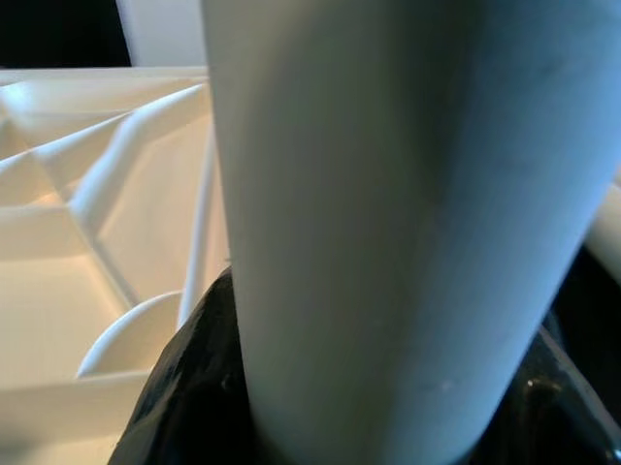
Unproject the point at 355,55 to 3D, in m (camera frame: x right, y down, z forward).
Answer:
(0.005, -0.018, 0.042)

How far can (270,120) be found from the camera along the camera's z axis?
0.049 meters

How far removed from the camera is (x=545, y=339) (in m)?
0.062

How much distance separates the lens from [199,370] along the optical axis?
0.057m

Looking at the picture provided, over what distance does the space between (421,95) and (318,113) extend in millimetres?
12

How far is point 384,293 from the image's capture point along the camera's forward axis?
0.053 meters

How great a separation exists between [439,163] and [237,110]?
2.7 centimetres

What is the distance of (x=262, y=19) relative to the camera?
0.145ft

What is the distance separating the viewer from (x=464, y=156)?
4.4cm

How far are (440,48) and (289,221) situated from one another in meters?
0.027

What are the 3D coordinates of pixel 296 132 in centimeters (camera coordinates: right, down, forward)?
(-0.2, -1.1, 4.7)

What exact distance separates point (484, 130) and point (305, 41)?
22 mm

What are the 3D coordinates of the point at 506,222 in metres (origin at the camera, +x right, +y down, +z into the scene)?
(0.024, 0.000, 0.049)

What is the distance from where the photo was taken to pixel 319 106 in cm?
4.5

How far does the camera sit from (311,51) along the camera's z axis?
4.3 cm

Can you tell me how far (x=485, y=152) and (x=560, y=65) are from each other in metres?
0.011

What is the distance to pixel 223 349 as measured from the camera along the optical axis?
0.196 feet
